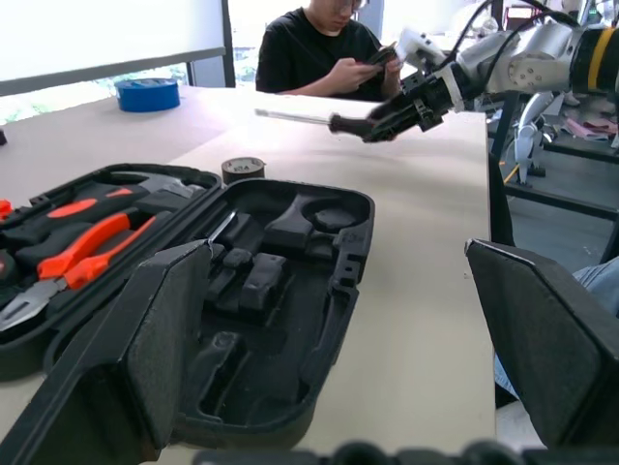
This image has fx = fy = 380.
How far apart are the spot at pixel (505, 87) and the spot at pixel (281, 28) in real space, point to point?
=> 93.9 cm
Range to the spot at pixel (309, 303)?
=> 24.7 cm
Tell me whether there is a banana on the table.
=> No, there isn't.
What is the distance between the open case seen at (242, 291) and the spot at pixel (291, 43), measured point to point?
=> 113.1 cm
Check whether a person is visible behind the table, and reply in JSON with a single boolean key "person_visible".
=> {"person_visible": true}
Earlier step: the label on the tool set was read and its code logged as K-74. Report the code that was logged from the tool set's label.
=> The code logged from the tool set's label was K-74.
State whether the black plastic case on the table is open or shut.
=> The black plastic case is open.
